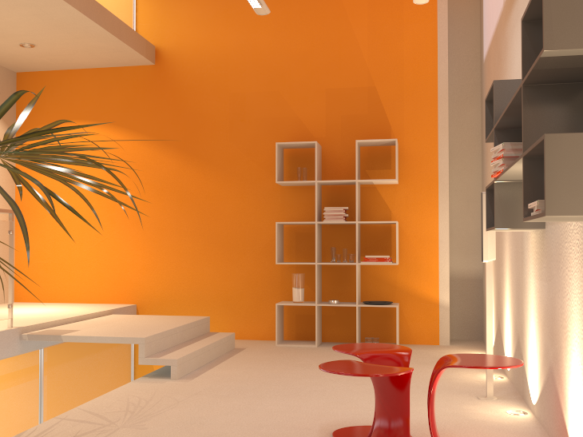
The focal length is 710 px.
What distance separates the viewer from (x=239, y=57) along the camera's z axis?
7512 millimetres

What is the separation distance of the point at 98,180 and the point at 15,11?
3.46m

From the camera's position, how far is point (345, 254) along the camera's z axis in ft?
22.7

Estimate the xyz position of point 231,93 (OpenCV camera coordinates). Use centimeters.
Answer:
(-64, -132, 751)

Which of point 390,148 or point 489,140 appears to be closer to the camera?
point 489,140

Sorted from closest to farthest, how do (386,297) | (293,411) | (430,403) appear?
1. (430,403)
2. (293,411)
3. (386,297)

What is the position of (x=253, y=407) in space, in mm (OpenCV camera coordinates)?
(-229, 1135, 4240)

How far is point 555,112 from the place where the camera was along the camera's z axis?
2.75 m

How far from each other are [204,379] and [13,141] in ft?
10.8

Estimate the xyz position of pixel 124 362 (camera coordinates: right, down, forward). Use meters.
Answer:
(-1.75, 1.51, 7.38)

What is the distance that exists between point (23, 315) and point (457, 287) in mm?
4339

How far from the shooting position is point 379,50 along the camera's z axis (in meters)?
7.26

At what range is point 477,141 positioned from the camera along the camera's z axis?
7.54 m

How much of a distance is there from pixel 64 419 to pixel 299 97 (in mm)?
4435

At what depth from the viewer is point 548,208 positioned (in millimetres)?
2278

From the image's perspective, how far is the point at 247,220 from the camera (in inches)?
292

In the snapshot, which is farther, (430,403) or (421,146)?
(421,146)

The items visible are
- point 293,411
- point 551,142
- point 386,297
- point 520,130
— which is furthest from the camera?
point 386,297

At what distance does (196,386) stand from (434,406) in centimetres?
213

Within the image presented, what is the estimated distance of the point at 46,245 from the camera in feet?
25.6

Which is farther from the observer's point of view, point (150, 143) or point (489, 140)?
point (150, 143)

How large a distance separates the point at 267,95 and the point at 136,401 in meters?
3.98

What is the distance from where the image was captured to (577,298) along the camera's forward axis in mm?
2975
